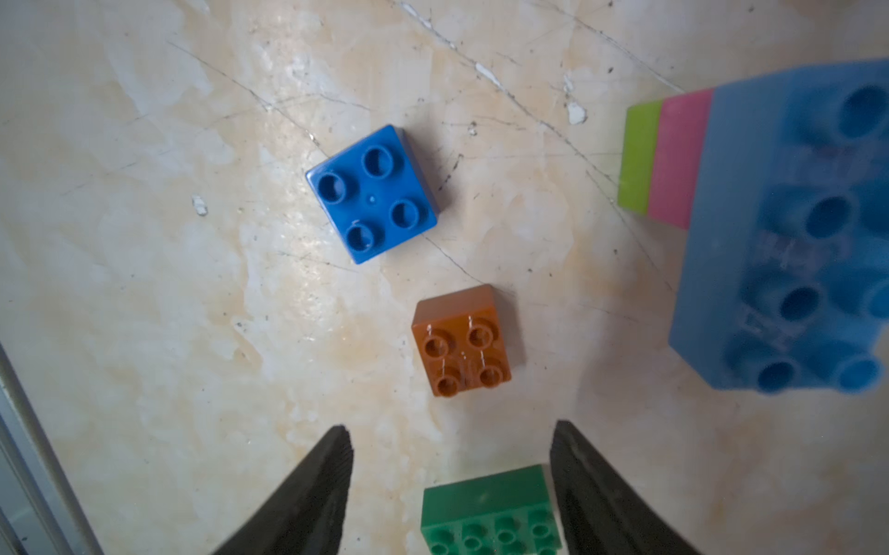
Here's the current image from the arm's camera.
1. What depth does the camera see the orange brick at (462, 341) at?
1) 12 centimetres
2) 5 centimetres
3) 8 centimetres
1
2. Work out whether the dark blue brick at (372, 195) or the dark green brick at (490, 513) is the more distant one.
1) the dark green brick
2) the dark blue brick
1
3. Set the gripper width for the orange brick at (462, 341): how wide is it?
3 centimetres
